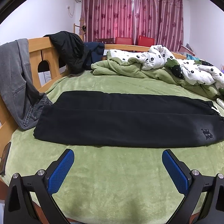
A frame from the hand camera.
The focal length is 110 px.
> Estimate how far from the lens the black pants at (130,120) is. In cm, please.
36.9 cm
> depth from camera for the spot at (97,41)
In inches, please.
79.0 in
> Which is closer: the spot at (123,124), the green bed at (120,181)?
the green bed at (120,181)
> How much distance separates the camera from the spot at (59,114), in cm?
38.8 cm
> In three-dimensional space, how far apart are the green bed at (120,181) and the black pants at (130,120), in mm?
209 mm
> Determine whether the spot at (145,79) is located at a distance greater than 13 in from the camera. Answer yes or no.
yes
